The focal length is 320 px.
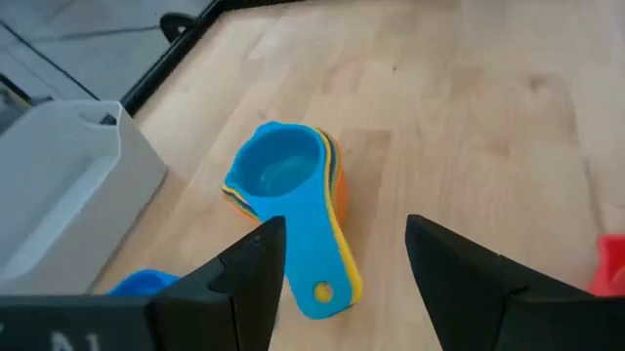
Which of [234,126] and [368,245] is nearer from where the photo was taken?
[368,245]

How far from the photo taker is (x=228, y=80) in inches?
16.40

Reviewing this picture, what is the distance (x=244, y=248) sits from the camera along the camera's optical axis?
3.09 inches

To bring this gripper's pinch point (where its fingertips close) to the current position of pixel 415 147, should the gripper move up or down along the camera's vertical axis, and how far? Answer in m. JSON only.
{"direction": "up", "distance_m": 0.046}

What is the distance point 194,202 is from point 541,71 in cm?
34.2

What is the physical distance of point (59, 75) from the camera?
9.044 ft

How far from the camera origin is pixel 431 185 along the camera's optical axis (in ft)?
0.800

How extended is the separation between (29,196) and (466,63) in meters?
0.467

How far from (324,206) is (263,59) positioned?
1.012 ft

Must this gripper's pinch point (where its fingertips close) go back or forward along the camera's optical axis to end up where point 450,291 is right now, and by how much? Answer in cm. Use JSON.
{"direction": "back", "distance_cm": 3.4}

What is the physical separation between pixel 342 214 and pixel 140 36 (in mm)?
3360

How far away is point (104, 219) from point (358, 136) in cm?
23.5

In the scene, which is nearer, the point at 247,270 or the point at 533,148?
the point at 247,270

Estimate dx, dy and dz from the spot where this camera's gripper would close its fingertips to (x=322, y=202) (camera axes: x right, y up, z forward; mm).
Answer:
(-6, 5, 75)

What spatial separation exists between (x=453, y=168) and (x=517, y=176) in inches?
1.72

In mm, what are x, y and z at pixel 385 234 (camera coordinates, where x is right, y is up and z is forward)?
(51, -41, 230)

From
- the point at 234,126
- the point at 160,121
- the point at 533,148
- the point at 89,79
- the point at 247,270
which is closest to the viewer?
the point at 247,270

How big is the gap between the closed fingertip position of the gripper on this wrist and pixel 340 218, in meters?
0.124

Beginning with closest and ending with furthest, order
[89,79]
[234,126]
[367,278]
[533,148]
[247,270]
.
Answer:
1. [247,270]
2. [367,278]
3. [533,148]
4. [234,126]
5. [89,79]

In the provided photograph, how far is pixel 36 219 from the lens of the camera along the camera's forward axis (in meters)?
0.329

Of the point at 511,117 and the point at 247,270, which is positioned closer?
the point at 247,270

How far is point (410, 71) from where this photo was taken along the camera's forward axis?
33.2 cm

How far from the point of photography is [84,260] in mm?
256

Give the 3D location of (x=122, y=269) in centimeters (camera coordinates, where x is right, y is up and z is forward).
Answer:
(-16.8, -7.9, 27.3)

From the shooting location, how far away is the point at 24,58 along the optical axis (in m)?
3.009

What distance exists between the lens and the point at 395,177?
25.7 centimetres

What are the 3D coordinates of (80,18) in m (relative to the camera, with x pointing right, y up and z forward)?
(-2.684, 1.842, 3.580)
